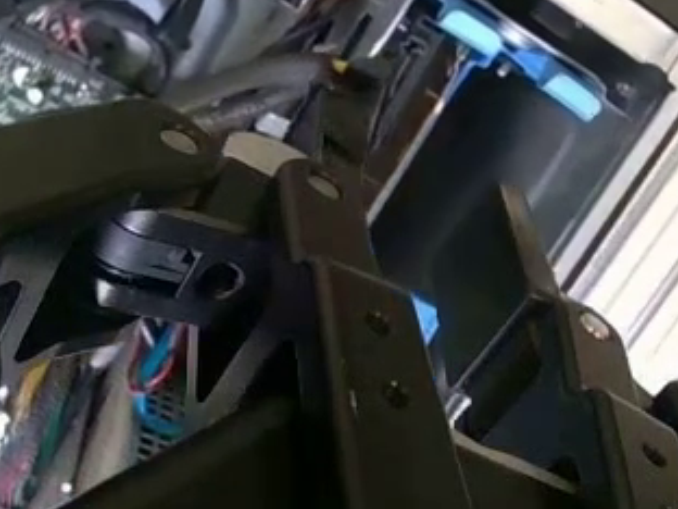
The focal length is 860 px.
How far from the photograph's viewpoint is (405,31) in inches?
8.45

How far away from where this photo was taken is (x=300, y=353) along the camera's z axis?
0.089 metres

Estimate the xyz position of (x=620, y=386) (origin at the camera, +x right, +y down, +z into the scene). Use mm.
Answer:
(36, 17, 110)

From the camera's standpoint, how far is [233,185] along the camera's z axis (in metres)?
0.116

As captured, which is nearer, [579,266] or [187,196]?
[187,196]

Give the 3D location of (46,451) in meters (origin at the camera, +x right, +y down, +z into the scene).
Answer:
(-0.107, 0.072, 0.324)

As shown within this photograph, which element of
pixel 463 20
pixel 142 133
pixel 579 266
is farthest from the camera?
pixel 579 266

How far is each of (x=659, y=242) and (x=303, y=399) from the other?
1.208 feet

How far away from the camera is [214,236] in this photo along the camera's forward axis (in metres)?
0.107

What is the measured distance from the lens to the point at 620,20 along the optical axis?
19.9cm

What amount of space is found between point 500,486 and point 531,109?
21.4 centimetres

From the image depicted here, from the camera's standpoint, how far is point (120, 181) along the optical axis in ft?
0.330

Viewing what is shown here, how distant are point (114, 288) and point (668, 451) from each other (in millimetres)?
67

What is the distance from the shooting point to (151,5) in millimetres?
329

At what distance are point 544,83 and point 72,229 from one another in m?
0.148

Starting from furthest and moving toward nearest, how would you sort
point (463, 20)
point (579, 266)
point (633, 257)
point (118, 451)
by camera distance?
1. point (633, 257)
2. point (118, 451)
3. point (579, 266)
4. point (463, 20)

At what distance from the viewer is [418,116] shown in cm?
22.1

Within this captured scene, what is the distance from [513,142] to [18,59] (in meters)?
0.187

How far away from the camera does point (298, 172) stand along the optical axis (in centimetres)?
11.8

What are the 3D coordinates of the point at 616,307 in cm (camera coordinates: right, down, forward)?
(13.8, 2.6, 42.4)

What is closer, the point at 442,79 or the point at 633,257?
the point at 442,79

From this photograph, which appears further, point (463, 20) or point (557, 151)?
point (557, 151)

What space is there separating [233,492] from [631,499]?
0.127ft
